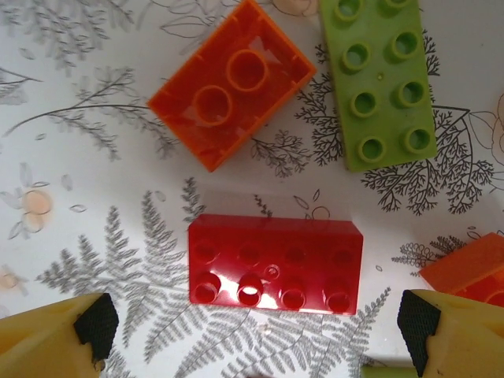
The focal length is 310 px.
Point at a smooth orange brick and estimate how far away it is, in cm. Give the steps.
Position in the image: (247, 70)
Edges: (176, 135), (283, 33)
Span in the image = √((283 − 176)² + (135 − 33)²) = 148 px
Actual span ≈ 4.6 cm
Distance from the camera = focal length × actual span ÷ span in the image = 310 × 4.6 ÷ 148 = 9.6 cm
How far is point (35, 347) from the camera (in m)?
0.061
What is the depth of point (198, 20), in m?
0.117
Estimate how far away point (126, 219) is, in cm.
13.4
